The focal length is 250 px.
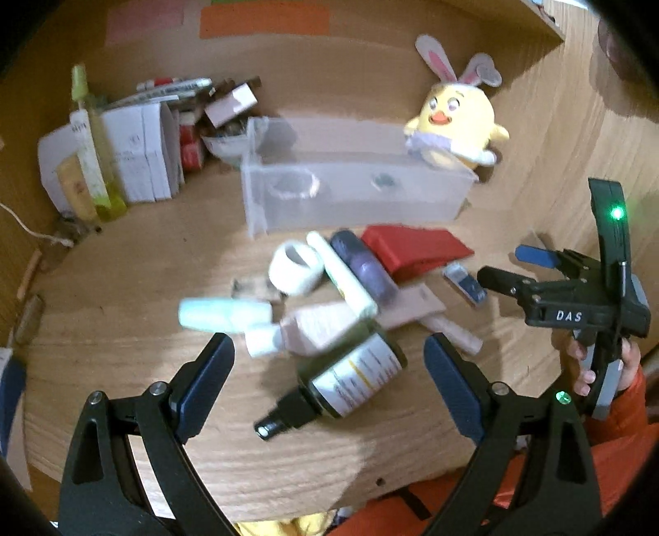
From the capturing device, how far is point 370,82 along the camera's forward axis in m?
0.37

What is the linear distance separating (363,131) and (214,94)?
22.3cm

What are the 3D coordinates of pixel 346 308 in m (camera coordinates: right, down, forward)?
(0.012, 0.029, 0.172)

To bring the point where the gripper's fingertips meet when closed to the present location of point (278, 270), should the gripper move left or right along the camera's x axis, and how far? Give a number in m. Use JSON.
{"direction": "left", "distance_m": 0.037}

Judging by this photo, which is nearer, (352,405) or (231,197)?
(352,405)

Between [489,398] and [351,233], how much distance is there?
0.586ft

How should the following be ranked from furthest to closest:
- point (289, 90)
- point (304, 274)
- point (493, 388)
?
point (289, 90), point (304, 274), point (493, 388)

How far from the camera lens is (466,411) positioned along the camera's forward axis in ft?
0.21

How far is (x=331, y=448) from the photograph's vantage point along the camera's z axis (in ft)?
0.41

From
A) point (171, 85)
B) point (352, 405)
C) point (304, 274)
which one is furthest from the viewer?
point (171, 85)

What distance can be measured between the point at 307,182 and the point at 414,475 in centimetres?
23.8

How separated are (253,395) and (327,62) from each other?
0.47 meters

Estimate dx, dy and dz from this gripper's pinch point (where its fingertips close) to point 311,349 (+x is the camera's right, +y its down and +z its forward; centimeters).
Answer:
(-1.2, 2.0, 3.0)

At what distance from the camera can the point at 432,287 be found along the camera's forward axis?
22.2 cm

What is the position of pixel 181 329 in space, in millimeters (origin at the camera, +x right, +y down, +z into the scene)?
(-112, 48, 166)

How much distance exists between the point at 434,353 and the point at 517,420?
0.168 ft

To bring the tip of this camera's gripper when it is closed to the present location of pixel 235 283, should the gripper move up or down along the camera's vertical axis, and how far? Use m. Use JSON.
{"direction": "up", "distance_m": 0.022}

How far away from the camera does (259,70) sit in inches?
12.17

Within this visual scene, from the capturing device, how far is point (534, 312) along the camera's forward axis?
4.75 inches

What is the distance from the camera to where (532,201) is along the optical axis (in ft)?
1.06

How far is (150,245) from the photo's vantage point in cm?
21.9

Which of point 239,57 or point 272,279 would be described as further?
point 239,57

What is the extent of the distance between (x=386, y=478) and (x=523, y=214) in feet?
1.49

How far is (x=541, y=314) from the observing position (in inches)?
4.75

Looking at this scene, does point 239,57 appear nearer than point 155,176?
No

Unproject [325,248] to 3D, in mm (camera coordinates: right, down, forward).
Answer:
(-3, -16, 211)

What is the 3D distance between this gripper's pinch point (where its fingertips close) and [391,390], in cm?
6.9
